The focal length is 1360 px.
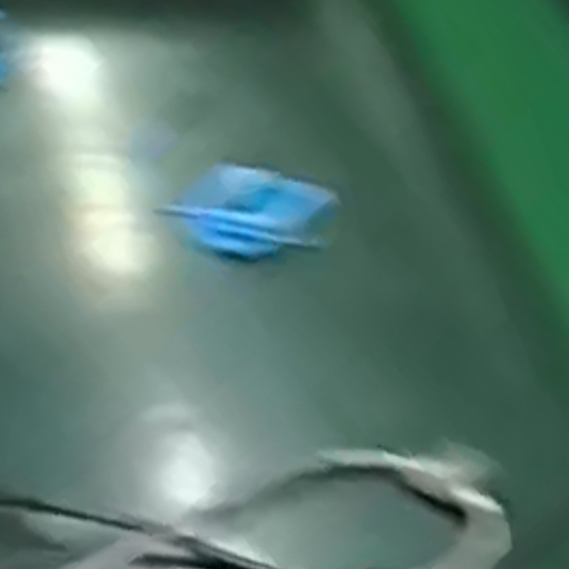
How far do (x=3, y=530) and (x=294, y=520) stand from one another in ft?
0.551

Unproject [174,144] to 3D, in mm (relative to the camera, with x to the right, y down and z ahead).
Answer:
(-81, -104, 1007)

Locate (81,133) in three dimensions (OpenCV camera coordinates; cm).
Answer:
(-15.2, -11.3, 101.6)

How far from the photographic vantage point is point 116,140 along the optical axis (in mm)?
1014

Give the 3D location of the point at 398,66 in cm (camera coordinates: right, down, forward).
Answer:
(8.6, -16.6, 104.9)

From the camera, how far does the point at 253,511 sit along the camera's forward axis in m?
0.779

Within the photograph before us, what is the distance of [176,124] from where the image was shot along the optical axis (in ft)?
3.302

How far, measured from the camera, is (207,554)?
2.486ft

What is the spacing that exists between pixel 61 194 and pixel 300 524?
342mm

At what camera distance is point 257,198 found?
93.0cm

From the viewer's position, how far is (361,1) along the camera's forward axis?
106.0cm

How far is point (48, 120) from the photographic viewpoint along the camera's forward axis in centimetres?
101.2

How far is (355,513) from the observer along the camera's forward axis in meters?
0.786

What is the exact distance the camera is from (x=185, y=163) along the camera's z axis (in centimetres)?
100.3
